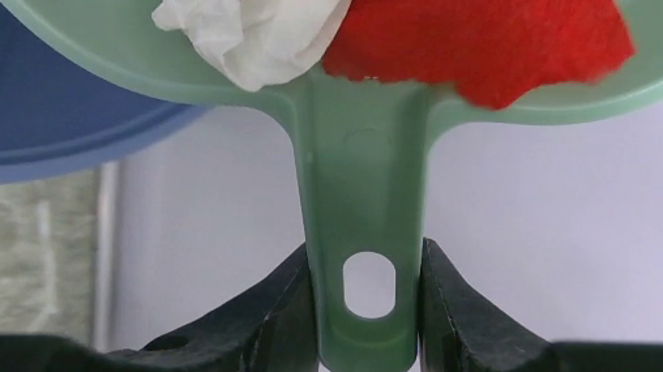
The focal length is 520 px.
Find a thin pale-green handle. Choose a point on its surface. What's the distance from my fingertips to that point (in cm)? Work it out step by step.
Where the fingertips would meet: pixel (369, 246), depth: about 14.9 cm
Thin pale-green handle: pixel (359, 140), depth: about 10.3 cm
Ahead = object depth - fingertip depth = 10.3 - 14.9 = -4.6 cm
Right of the fingertips: about 0.0 cm
Down from the fingertips: about -2.7 cm
Straight-line distance = sqrt(ahead^2 + right^2 + down^2) = sqrt((-4.6)^2 + 0.0^2 + (-2.7)^2) = 5.3 cm
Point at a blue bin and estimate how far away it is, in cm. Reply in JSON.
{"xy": [41, 119], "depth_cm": 18.2}
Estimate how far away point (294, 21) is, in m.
0.093
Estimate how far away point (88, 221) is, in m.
0.443
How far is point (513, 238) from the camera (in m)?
0.264
